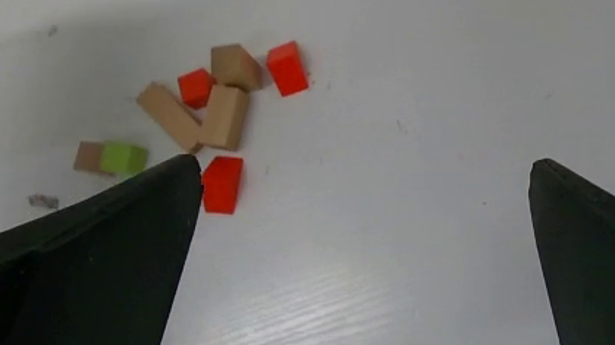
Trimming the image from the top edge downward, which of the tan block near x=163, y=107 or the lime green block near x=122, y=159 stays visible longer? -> the lime green block
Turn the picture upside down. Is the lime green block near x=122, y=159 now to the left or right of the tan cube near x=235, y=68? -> right
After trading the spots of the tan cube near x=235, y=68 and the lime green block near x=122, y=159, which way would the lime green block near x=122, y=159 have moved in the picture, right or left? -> right
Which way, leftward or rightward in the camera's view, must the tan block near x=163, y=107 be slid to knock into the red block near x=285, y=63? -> rightward
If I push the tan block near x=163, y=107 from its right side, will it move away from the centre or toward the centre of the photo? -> away from the centre
